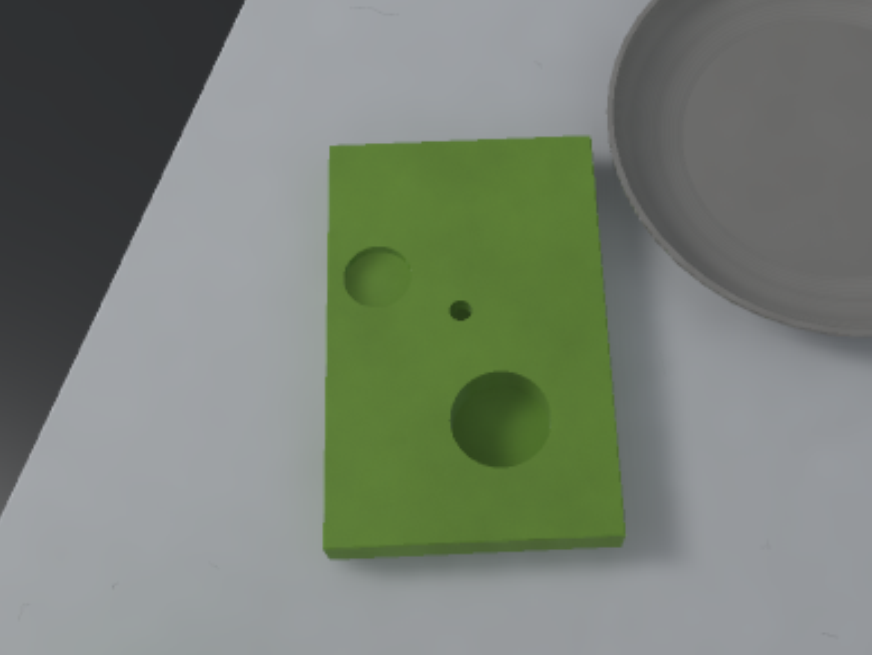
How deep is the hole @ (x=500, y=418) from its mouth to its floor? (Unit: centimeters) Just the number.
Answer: 2.0
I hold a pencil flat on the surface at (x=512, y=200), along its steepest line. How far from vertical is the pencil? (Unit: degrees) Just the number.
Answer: 90
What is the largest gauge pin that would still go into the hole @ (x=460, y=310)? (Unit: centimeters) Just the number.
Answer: 1.0
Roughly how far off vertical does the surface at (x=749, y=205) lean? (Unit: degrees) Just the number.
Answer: 90
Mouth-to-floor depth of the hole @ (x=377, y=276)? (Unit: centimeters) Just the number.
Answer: 0.6
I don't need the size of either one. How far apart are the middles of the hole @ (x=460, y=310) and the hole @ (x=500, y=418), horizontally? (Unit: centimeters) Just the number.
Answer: 5.6
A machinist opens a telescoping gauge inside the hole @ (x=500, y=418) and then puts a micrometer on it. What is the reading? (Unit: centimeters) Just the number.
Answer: 4.6
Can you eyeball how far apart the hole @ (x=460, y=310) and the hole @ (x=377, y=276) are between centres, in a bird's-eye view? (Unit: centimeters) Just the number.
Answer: 4.3
